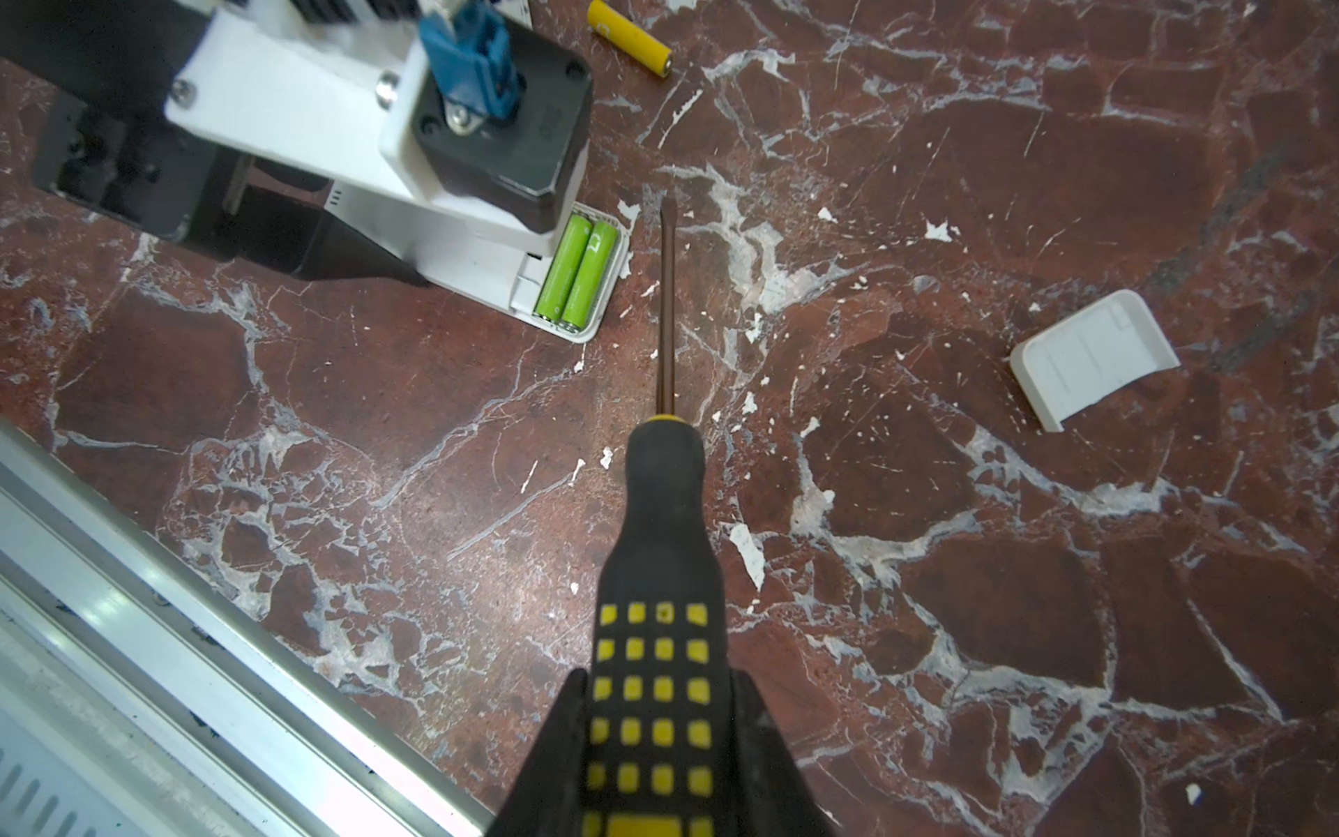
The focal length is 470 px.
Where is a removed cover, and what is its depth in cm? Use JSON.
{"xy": [1093, 354], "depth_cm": 19.7}
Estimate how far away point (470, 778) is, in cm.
20.8
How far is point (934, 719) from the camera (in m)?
0.201
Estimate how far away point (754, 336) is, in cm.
21.2
